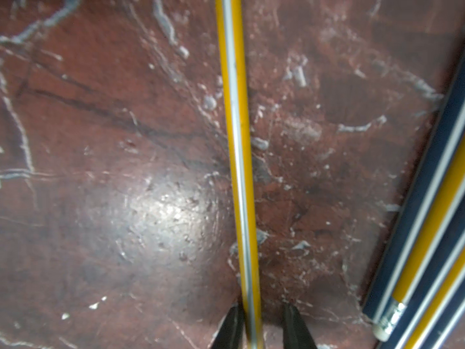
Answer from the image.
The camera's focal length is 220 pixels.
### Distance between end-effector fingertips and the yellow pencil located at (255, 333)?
0.3 inches

